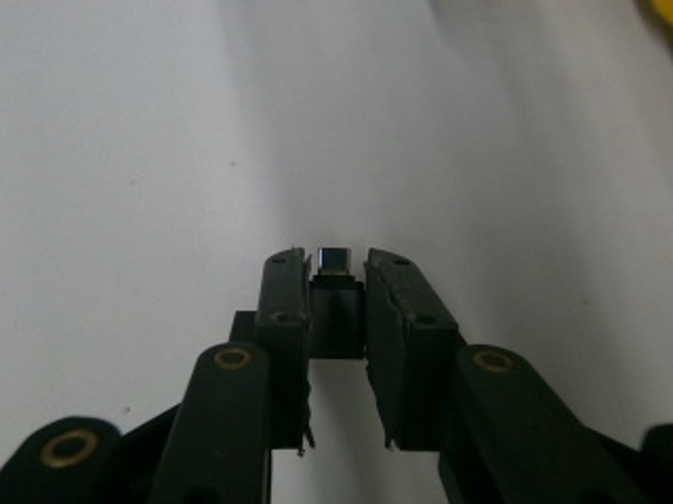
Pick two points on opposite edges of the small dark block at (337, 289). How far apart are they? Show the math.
True span ≈ 2.2 cm
Edge pixels: (337, 248), (337, 358)
Span in pixels = 358 - 248 = 110 px
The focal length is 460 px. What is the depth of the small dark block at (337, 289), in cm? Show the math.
Depth = focal length × true span / span in pixels = 460 × 2.2 / 110 = 9.2 cm
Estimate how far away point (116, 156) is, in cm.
13.5
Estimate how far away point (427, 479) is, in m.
0.117
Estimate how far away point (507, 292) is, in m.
0.125
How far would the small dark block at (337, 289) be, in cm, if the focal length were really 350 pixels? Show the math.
Depth = focal length × true span / span in pixels = 350 × 2.2 / 110 = 7.0 cm
